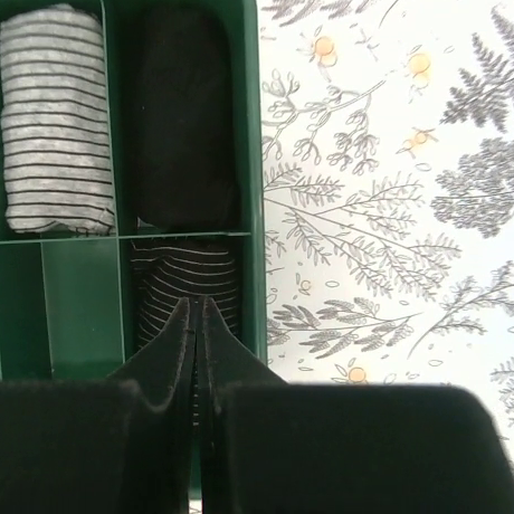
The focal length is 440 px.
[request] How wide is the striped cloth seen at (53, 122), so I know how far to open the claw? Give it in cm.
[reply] 5.0
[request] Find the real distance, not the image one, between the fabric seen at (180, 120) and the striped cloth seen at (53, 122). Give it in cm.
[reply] 5.9
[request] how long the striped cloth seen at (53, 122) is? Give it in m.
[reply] 0.102
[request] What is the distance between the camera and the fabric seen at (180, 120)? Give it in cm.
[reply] 20.8
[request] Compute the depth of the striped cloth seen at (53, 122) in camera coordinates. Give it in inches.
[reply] 7.9
